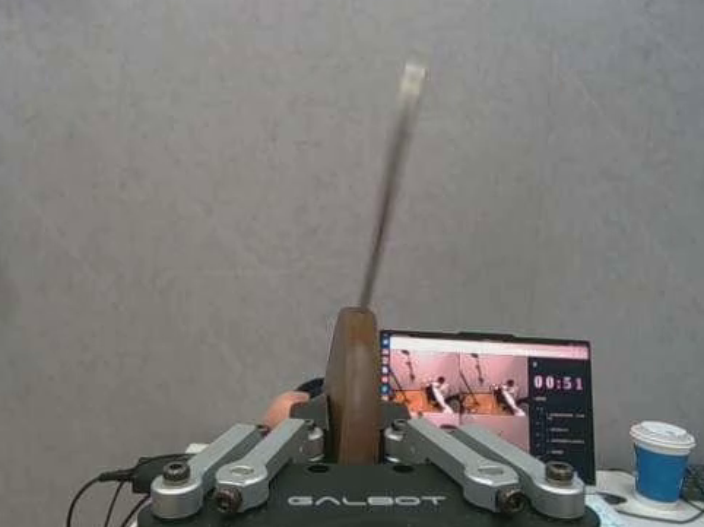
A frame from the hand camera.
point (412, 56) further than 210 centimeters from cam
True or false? false
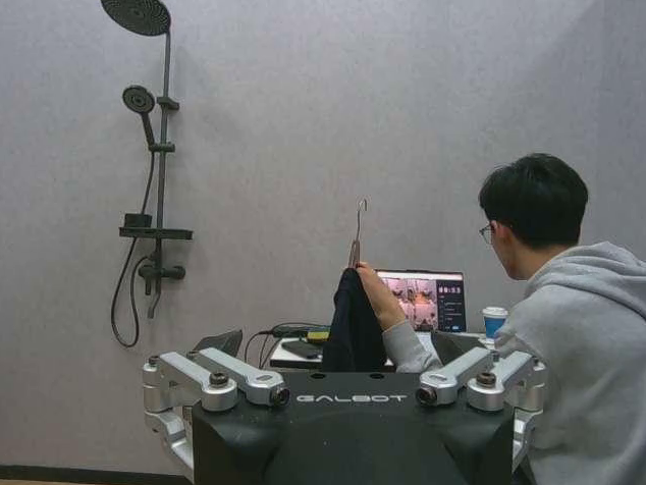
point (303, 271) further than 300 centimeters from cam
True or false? false
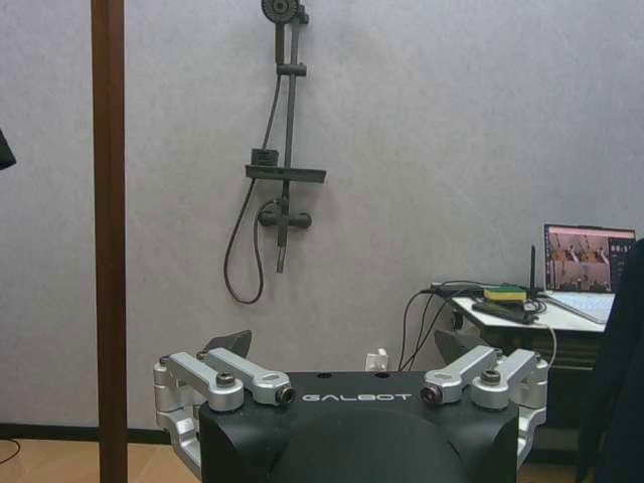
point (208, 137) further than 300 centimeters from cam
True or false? false
